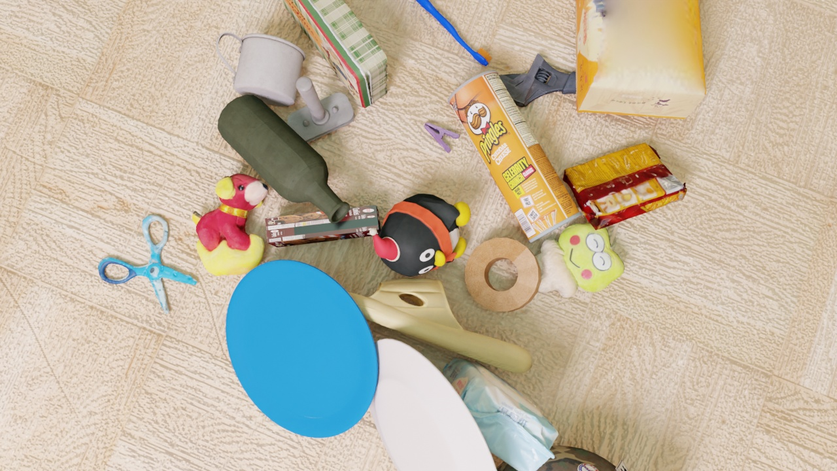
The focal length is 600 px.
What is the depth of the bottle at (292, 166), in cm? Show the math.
Edge pixels: (226, 105), (344, 216)
Physical size parallel to the image plane: about 20.5 cm
Apparent size = sqrt((344 - 226)^2 + (216 - 105)^2) = 162 px
Depth = focal length * physical size / apparent size = 600 * 20.5 / 162 = 75.9 cm
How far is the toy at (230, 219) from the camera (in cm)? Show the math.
Edge pixels: (233, 174), (232, 275)
Physical size parallel to the image plane: about 13.1 cm
Apparent size = sqrt((233 - 232)^2 + (275 - 174)^2) = 101 px
Depth = focal length * physical size / apparent size = 600 * 13.1 / 101 = 77.8 cm
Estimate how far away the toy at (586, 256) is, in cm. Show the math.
Edge pixels: (537, 261), (622, 261)
Physical size parallel to the image plane: about 11.0 cm
Apparent size = 622 - 537 = 85 px
Depth = focal length * physical size / apparent size = 600 * 11.0 / 85 = 77.6 cm
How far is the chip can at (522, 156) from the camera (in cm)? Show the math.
Edge pixels: (467, 80), (556, 228)
Physical size parallel to the image plane: about 22.3 cm
Apparent size = sqrt((556 - 467)^2 + (228 - 80)^2) = 173 px
Depth = focal length * physical size / apparent size = 600 * 22.3 / 173 = 77.3 cm
